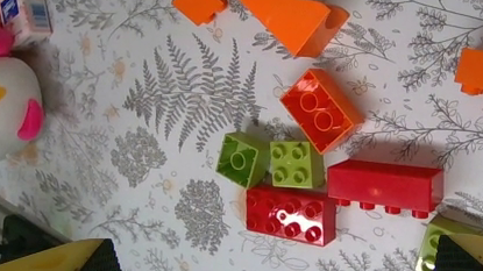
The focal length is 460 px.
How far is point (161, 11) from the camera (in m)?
0.404
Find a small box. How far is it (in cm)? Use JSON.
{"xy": [25, 1], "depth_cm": 48.2}
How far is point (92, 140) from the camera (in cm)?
46.1
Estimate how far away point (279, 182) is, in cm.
31.3
